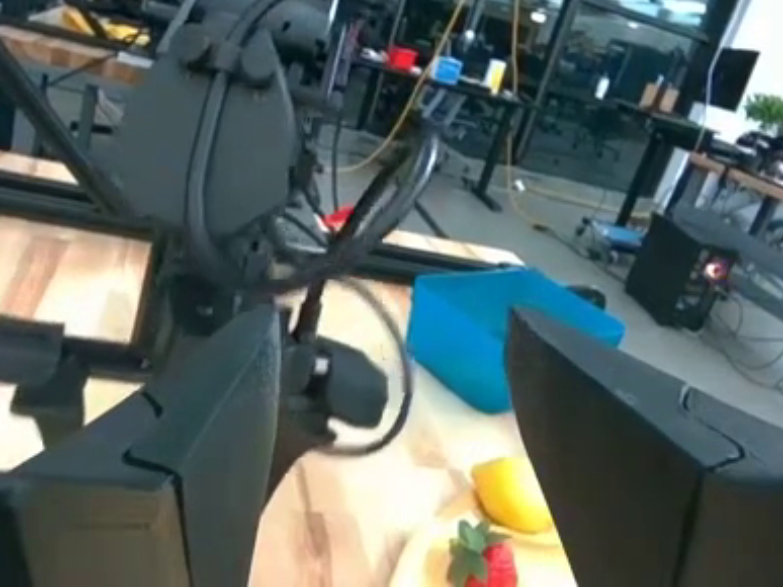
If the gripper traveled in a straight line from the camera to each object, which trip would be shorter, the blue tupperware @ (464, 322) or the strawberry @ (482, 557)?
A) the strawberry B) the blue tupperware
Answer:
A)
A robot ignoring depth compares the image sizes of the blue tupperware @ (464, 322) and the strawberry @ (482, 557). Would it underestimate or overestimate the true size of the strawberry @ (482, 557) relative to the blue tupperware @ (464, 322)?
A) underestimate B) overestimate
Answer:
B)
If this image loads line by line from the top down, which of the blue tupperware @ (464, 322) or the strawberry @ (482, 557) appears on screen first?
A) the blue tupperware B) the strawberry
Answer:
A)
